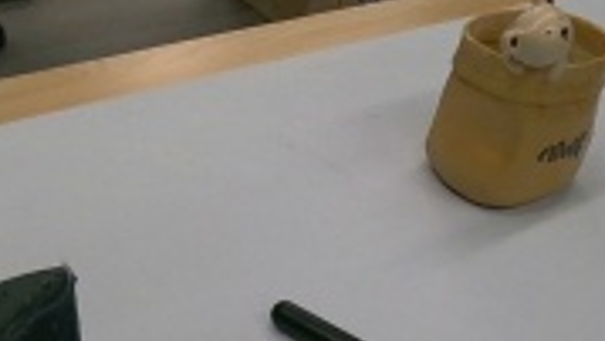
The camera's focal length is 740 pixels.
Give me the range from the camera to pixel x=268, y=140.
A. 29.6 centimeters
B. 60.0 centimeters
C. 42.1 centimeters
C
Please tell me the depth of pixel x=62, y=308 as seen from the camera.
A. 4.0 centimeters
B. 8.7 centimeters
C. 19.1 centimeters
B
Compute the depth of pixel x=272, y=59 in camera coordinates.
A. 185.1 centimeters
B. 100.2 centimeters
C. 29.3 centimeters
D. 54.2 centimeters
D
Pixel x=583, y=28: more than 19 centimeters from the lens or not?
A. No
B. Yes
B
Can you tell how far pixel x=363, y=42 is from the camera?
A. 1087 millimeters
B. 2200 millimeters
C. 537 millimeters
C
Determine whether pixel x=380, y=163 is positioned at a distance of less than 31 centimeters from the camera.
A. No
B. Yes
A
